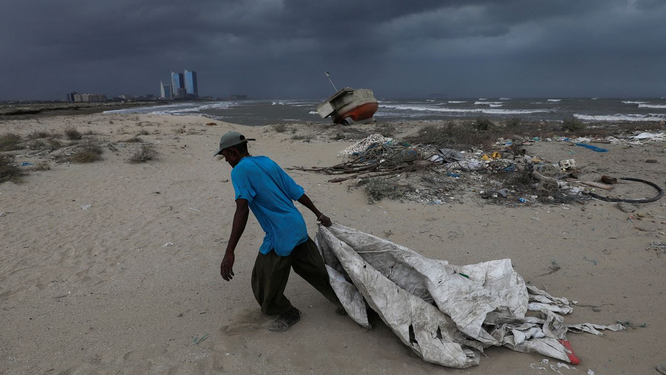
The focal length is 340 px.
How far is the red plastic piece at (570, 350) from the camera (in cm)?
215.2
